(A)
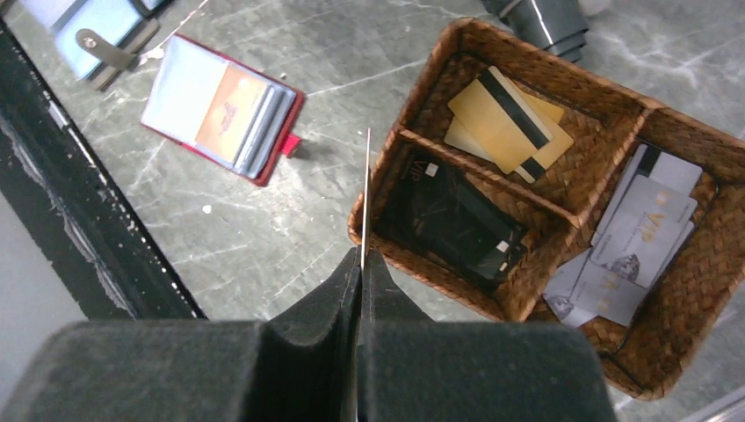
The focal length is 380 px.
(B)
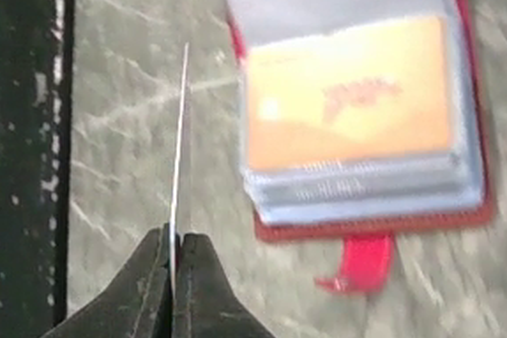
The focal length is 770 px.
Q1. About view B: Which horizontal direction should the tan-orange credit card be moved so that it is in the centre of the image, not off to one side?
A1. left

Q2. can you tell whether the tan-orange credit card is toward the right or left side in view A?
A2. left

